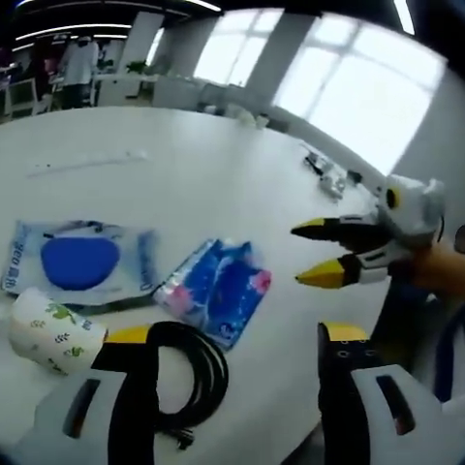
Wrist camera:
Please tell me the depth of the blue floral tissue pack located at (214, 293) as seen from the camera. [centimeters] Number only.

21.9

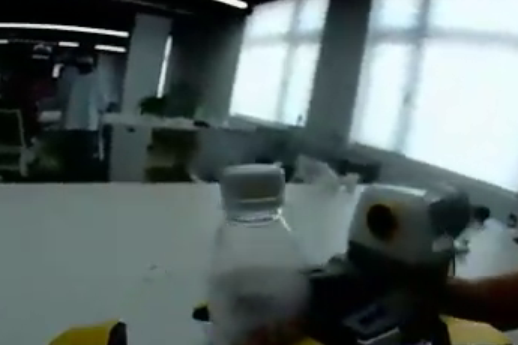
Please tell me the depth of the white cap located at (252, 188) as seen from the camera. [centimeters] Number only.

15.2

